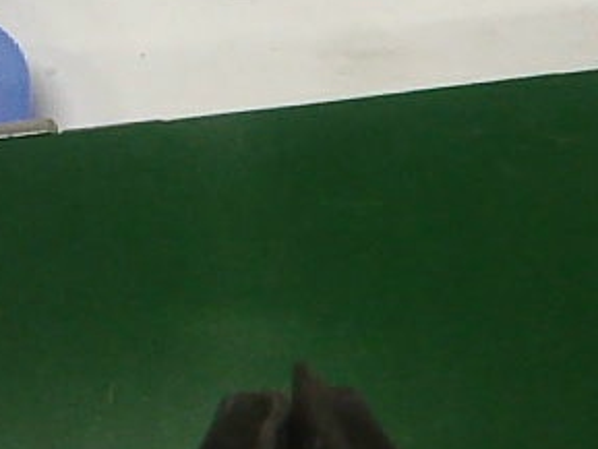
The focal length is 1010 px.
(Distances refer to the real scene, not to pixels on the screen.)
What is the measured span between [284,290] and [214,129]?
56mm

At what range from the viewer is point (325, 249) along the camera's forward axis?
0.291 metres

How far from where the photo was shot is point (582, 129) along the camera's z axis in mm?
308

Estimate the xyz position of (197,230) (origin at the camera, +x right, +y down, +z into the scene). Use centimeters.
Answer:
(-2.9, 0.2, 29.3)

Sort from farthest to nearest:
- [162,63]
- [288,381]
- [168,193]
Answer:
[162,63]
[168,193]
[288,381]

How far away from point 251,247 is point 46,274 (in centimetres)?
5.9

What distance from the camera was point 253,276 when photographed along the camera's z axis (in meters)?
0.288

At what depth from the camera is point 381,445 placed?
0.102 meters

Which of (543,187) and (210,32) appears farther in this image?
(210,32)

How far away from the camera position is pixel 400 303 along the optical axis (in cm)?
28.5

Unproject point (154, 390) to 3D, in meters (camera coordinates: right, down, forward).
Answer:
(-0.039, 0.045, 0.275)

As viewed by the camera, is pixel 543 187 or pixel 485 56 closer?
pixel 543 187

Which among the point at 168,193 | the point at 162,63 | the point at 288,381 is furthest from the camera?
the point at 162,63

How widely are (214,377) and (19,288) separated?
61 mm

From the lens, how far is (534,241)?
0.963 ft

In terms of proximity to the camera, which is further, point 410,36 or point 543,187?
point 410,36

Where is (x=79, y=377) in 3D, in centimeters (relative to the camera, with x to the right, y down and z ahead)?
(-6.0, 4.2, 27.6)

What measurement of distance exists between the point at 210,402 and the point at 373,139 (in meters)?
0.093

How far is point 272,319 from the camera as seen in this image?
0.283 m

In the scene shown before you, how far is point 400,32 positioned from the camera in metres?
0.398

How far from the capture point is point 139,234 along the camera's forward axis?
0.292 meters

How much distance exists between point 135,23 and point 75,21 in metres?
0.023

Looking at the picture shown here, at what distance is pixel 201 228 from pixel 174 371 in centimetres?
4.3
